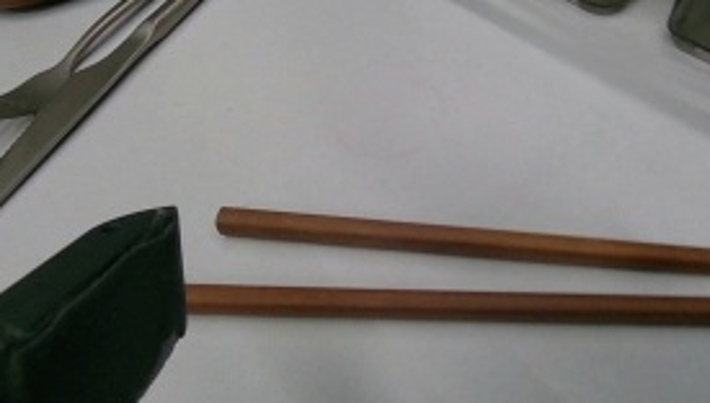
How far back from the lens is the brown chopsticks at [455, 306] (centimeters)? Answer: About 14 cm
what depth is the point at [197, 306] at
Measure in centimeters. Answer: About 16 cm
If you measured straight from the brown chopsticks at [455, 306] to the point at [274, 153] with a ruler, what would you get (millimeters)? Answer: About 83 mm
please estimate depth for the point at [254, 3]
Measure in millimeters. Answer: About 252 mm
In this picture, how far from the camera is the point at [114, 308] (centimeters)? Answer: About 7 cm
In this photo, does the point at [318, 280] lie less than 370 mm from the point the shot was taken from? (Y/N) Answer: Y
